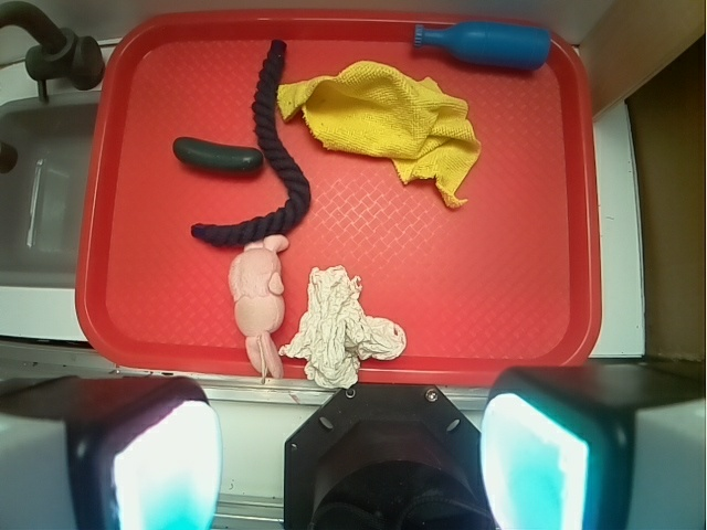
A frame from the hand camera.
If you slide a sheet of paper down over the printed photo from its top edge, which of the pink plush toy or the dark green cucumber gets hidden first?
the dark green cucumber
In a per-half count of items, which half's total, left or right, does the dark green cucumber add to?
left
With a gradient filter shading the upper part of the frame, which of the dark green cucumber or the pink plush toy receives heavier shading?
the dark green cucumber
